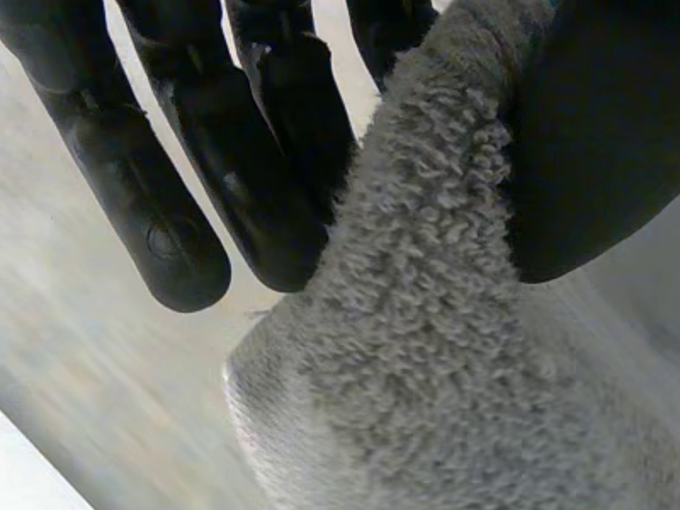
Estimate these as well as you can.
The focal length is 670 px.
Seen from the camera, the point at column 38, row 281 lies at a depth of 648 mm.
Seen from the camera, the point at column 623, row 322 lies at a depth of 545 mm.
Seen from the camera, the point at column 123, row 410 lies at a depth of 607 mm.
Seen from the camera, the point at column 29, row 182 lies at a depth of 669 mm.
